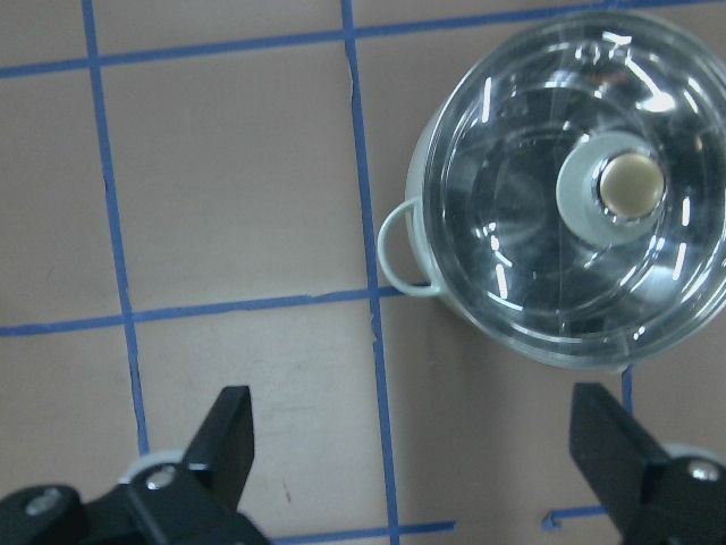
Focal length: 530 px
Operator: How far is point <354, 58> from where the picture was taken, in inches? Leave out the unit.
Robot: 19
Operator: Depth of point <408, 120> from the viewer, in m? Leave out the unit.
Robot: 0.50
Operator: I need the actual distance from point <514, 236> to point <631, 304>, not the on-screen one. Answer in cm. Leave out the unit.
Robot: 11
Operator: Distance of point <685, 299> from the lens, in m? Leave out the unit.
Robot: 0.39
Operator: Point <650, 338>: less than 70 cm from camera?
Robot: yes
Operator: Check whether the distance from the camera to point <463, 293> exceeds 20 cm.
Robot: yes
